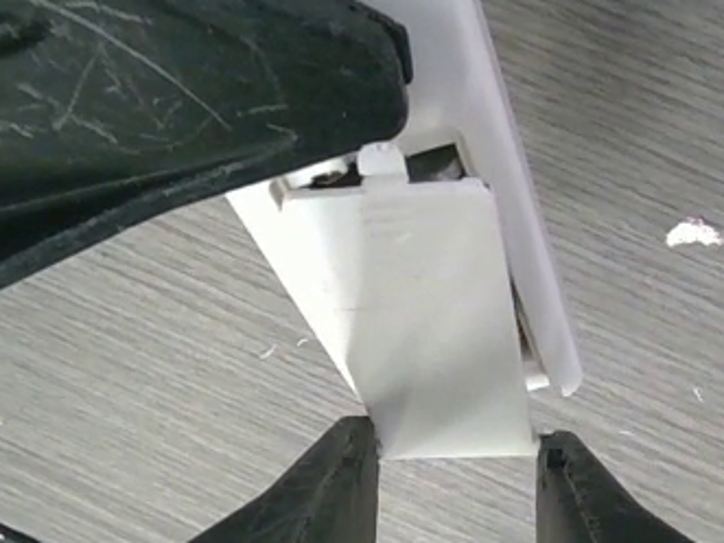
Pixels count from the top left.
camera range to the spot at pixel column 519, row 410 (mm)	137
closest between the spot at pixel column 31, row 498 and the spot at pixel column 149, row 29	spot at pixel column 149, row 29
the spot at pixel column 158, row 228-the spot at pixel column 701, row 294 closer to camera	spot at pixel column 701, row 294
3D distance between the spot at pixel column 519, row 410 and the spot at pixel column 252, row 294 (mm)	100
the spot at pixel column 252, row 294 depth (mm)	224
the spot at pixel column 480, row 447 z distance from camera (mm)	144
